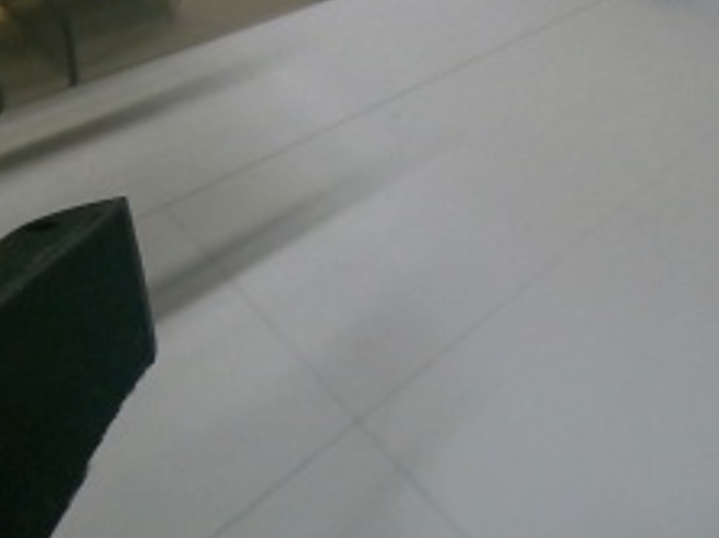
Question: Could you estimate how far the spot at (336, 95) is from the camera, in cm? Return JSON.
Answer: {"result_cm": 27.1}

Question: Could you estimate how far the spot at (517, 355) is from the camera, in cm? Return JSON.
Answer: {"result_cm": 21.9}

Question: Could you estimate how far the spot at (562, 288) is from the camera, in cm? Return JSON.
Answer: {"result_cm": 23.7}

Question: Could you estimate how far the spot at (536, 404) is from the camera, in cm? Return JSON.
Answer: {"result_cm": 21.0}

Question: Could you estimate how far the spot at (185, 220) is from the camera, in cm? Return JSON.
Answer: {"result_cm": 22.8}

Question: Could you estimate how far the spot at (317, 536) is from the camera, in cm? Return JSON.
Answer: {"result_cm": 17.9}

